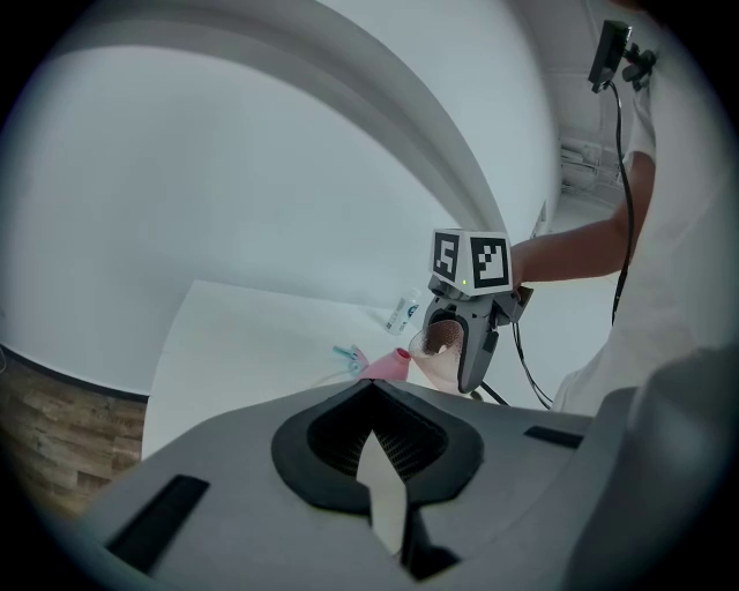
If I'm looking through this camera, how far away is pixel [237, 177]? 33.7 centimetres
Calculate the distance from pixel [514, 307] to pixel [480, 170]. 69.1 centimetres
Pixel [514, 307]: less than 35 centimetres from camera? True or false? True
